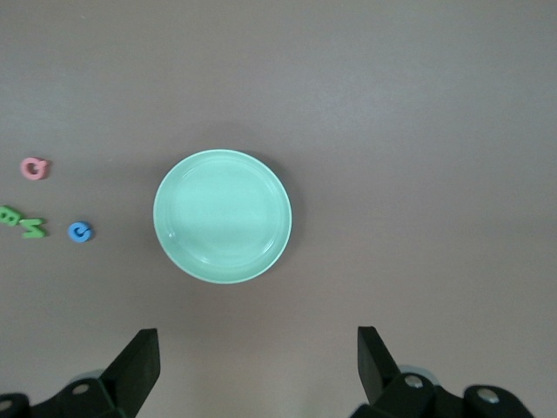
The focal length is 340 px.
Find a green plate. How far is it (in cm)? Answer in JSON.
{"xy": [223, 212], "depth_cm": 50.1}
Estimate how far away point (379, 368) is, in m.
0.114
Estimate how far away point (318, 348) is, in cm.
55.3
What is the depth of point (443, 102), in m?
0.462
